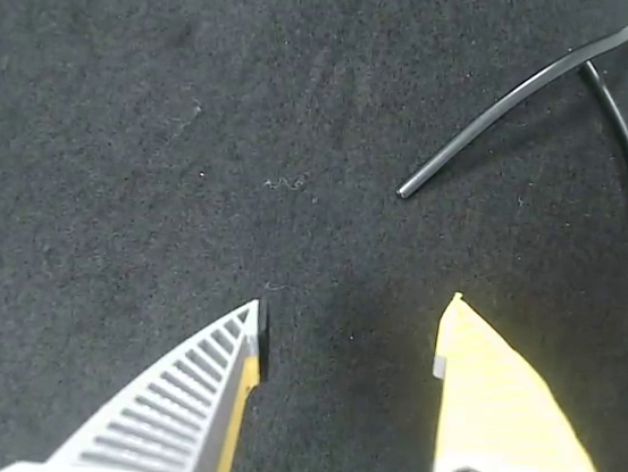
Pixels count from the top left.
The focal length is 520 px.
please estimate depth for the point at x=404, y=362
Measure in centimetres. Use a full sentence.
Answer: In camera coordinates, the point at x=404, y=362 has a depth of 17.4 cm.
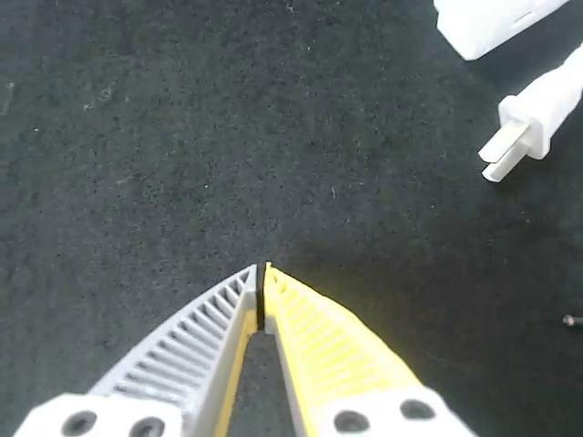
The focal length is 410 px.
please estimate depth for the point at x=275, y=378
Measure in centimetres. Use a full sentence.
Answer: In camera coordinates, the point at x=275, y=378 has a depth of 13.8 cm.
